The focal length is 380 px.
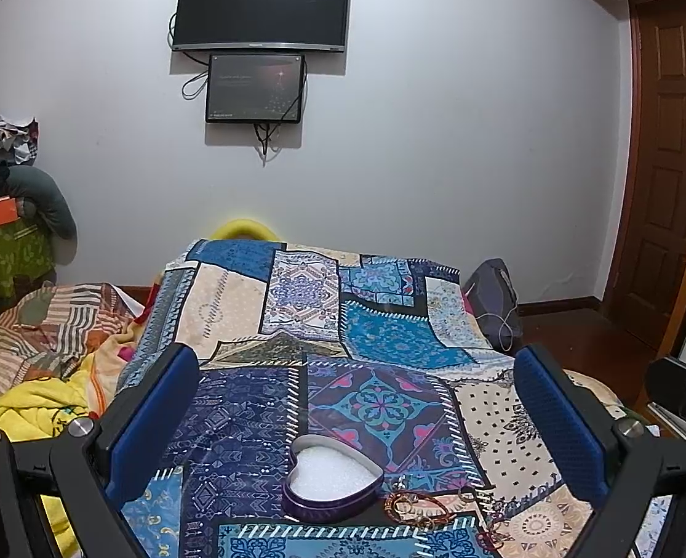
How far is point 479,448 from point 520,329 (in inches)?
53.33

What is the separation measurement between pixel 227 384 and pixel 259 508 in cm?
19.8

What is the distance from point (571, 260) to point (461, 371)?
1800mm

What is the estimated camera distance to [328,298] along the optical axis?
0.88m

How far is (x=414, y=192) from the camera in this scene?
1.68m

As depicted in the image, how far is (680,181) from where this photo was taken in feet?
4.36

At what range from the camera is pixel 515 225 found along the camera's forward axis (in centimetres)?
182.6

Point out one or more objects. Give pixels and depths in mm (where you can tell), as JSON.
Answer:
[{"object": "yellow blanket", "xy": [29, 416]}, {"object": "purple heart-shaped tin", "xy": [332, 483], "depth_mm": 335}, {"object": "TV", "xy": [260, 4], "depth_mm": 1220}]

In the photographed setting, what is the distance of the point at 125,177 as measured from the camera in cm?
145.4

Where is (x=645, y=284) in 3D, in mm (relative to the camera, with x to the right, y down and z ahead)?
(1693, 81, 1632)

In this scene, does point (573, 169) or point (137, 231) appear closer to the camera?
point (137, 231)

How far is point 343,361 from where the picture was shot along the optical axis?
0.56 metres

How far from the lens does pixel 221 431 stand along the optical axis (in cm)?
40.1

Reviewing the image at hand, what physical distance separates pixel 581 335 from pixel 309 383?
1.99 metres

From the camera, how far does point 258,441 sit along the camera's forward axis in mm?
401

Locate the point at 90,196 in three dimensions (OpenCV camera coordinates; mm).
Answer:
(-1185, -348, 1450)
